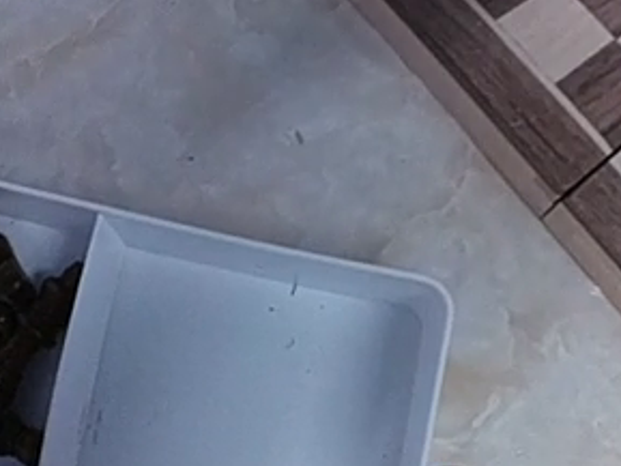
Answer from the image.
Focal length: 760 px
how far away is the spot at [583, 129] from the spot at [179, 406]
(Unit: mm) 154 millimetres.
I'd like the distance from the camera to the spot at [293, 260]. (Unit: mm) 214 millimetres.
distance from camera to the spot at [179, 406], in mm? 230 millimetres.
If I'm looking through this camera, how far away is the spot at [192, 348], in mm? 235 millimetres.
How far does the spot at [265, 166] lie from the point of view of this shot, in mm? 253 millimetres.
